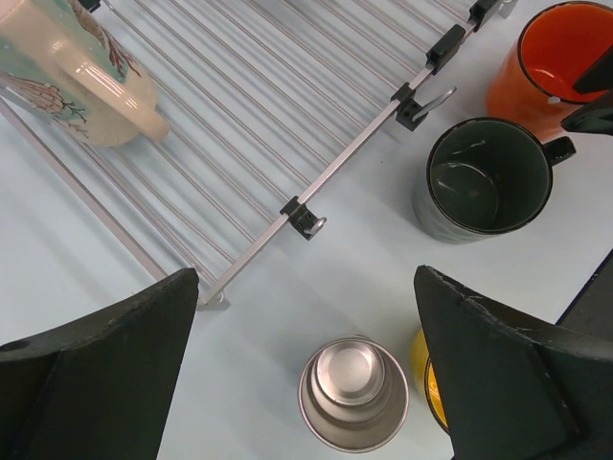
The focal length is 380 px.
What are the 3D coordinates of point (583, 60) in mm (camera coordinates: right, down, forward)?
(243, -152, 328)

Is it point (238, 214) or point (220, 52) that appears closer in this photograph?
point (238, 214)

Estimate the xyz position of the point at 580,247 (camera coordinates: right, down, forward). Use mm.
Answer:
(250, 14, 341)

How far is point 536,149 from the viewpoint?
0.28 meters

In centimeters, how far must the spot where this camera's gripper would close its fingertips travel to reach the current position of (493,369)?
8.2

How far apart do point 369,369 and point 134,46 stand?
0.42 m

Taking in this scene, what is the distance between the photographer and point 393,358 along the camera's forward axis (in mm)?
263

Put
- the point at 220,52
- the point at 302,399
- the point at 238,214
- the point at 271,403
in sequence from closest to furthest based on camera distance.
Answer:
the point at 302,399 → the point at 271,403 → the point at 238,214 → the point at 220,52

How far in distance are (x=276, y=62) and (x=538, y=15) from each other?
0.24 metres

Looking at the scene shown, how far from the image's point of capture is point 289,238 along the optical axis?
364mm

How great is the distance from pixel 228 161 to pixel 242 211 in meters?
0.06

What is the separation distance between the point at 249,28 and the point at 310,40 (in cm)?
7.0

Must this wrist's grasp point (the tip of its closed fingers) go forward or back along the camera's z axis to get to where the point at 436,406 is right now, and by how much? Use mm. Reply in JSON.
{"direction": "forward", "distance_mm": 104}

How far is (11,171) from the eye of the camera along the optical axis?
0.40 metres

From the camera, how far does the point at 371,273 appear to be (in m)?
0.35

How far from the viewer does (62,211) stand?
15.33 inches

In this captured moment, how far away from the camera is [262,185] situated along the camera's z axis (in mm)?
375

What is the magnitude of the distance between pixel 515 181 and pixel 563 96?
0.401ft

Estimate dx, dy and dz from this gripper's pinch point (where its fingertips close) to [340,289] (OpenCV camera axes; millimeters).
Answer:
(31, 36, 203)

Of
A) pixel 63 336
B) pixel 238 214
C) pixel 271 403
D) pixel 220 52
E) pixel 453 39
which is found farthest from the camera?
pixel 220 52

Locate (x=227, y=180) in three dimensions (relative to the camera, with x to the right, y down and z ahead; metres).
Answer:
(-0.083, -0.053, 0.377)

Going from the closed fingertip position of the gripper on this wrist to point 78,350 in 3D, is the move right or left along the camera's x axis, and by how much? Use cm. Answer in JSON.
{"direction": "left", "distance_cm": 4.8}

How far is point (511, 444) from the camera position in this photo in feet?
0.24

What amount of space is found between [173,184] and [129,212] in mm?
54

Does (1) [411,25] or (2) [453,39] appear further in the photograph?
(1) [411,25]

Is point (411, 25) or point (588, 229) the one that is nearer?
point (588, 229)

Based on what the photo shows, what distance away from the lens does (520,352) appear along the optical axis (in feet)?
0.22
